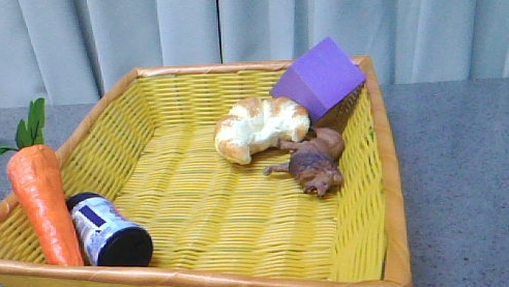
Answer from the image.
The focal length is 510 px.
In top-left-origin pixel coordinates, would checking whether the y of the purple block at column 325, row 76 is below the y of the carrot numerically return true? yes
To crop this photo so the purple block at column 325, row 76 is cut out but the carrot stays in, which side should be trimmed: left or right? right
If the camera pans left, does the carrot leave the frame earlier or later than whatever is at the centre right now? later
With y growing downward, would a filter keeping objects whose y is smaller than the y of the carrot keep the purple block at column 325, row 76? yes
